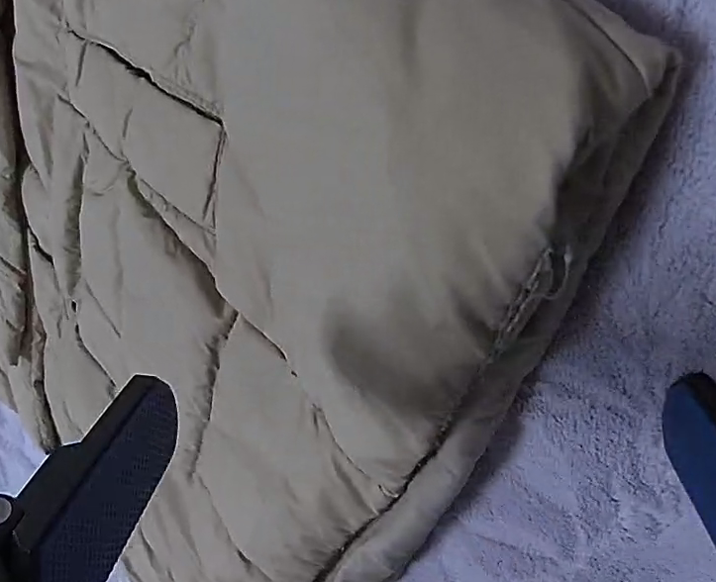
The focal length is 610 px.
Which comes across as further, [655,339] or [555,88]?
[655,339]

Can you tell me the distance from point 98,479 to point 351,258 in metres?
0.065

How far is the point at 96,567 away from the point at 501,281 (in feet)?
0.262

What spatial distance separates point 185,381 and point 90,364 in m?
0.147

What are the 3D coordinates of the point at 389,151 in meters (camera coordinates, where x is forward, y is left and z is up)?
(0.106, -0.005, 0.024)

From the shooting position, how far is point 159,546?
31.3 centimetres

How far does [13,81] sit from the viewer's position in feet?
0.943

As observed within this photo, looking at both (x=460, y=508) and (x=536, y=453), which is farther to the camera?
(x=460, y=508)

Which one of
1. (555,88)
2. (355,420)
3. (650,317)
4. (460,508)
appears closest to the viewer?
(555,88)

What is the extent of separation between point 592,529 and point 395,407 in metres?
0.061

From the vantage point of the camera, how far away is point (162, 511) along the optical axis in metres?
0.286

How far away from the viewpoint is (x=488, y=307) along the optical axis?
103mm

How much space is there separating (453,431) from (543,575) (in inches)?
2.44

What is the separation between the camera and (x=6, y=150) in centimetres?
31.6

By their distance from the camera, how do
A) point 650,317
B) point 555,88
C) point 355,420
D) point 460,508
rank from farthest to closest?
point 460,508 > point 355,420 > point 650,317 > point 555,88

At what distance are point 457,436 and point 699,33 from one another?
95mm

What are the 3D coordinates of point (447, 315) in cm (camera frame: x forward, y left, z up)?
(10.9, -1.6, -0.4)

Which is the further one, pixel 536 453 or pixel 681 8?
pixel 536 453

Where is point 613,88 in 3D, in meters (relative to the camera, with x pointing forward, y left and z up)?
(0.078, -0.036, 0.028)

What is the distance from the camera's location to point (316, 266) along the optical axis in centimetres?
13.2

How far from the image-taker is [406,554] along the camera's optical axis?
168 mm

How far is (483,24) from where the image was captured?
87 millimetres

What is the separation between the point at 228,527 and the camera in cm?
21.5
